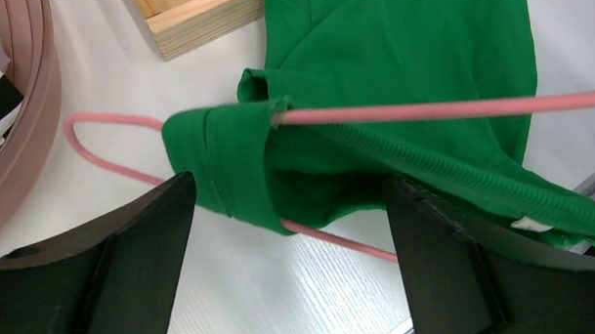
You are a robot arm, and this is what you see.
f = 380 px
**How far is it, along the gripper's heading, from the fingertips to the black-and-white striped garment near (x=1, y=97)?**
Roughly 12.2 centimeters ahead of the tips.

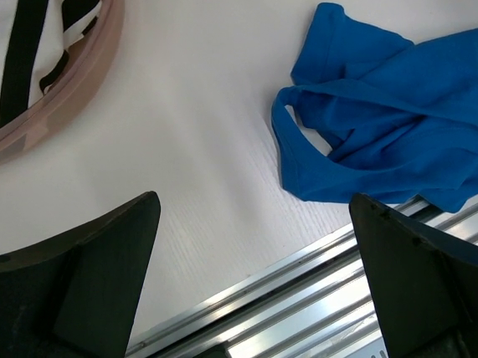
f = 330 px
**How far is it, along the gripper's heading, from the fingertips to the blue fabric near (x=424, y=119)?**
Roughly 16.0 centimeters ahead of the tips.

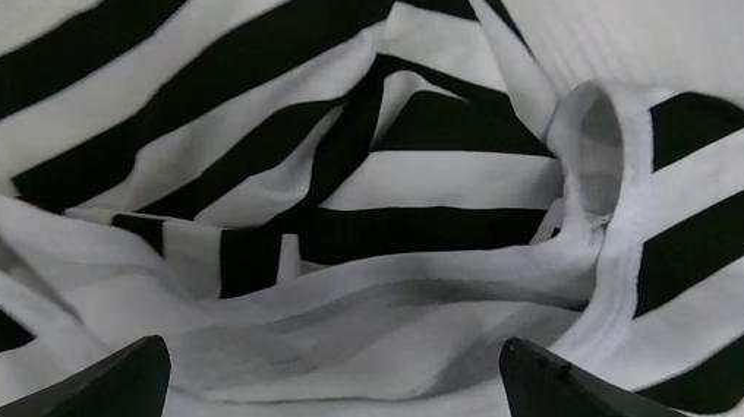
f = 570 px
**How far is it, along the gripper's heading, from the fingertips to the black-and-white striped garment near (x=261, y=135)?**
Roughly 7.2 centimeters ahead of the tips.

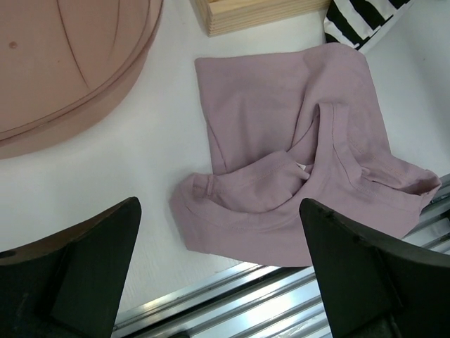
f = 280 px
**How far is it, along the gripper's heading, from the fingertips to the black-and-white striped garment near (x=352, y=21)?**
Roughly 36.7 centimeters ahead of the tips.

